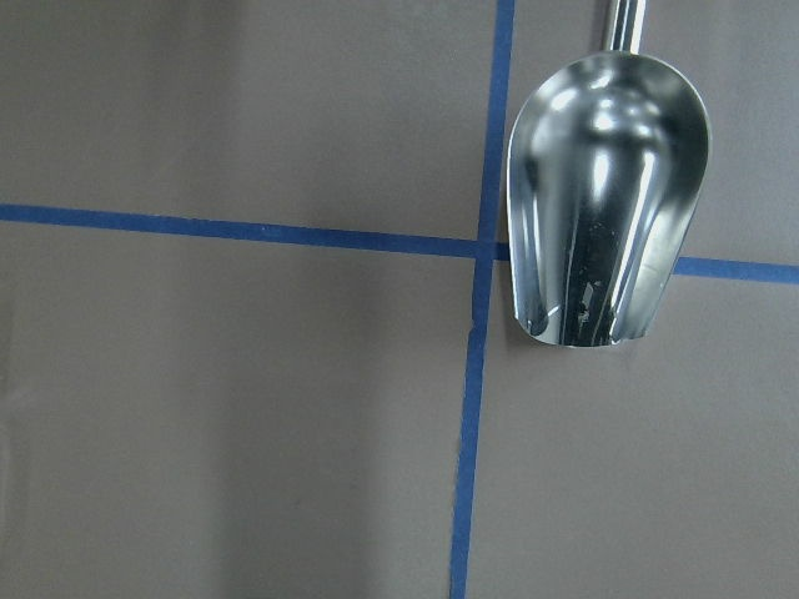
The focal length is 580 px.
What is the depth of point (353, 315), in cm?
32.7
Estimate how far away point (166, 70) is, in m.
0.334
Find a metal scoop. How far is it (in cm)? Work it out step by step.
Pixel: (608, 150)
Edges: (509, 168), (702, 177)
Apparent size = √((702 − 509)² + (177 − 168)²) = 193 px
Real size ≈ 9.4 cm
Depth = focal length × real size / apparent size = 580 × 9.4 / 193 = 28.2 cm
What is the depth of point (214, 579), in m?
0.328
